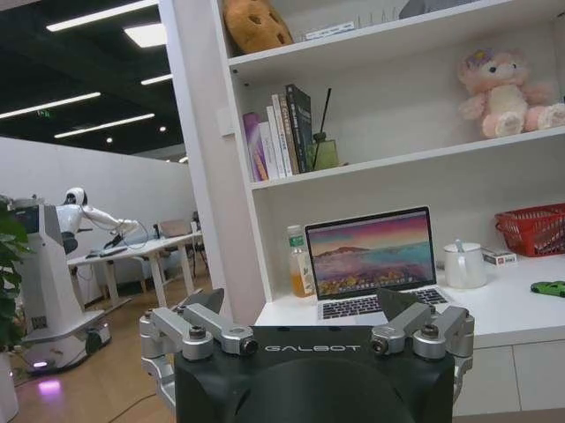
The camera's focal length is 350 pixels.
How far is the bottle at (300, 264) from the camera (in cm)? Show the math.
Physical size ≈ 20.0 cm
Opposite edges: (297, 226), (303, 296)
Apparent size = √((303 - 297)² + (296 - 226)²) = 70 px
Distance from the camera = focal length · physical size / apparent size = 350 · 20.0 / 70 = 100.0 cm
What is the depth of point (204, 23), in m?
1.190
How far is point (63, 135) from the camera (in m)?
5.848
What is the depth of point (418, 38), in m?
0.978
